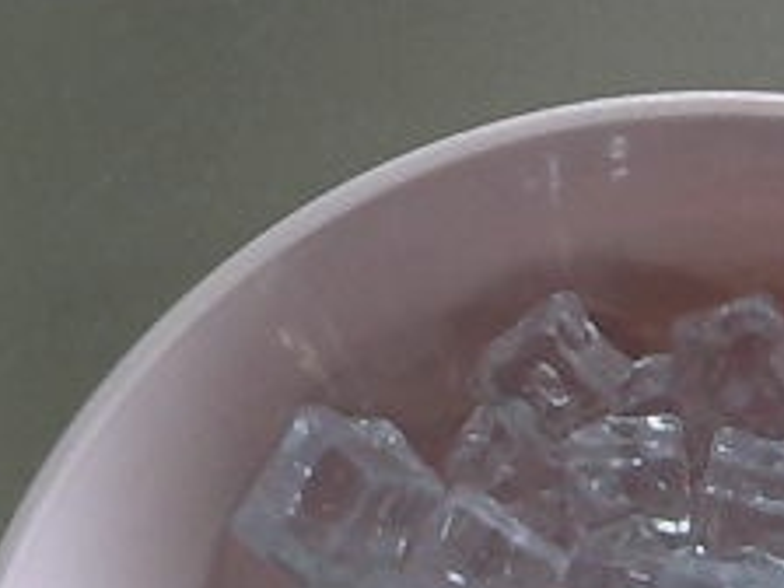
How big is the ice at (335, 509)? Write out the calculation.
Real span ~ 2.9 cm
Endpoints: (294, 576), (389, 425)
Apparent span = sqrt((389 - 294)**2 + (576 - 425)**2) = 178 px
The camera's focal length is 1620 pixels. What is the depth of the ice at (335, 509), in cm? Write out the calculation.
Depth = focal length * real span / apparent span = 1620 * 2.9 / 178 = 26.4 cm
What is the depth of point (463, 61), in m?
0.312
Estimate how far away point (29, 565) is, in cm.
21.4
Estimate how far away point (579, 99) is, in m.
0.308
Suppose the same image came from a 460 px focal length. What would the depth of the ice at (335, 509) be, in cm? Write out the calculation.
Depth = focal length * real span / apparent span = 460 * 2.9 / 178 = 7.5 cm
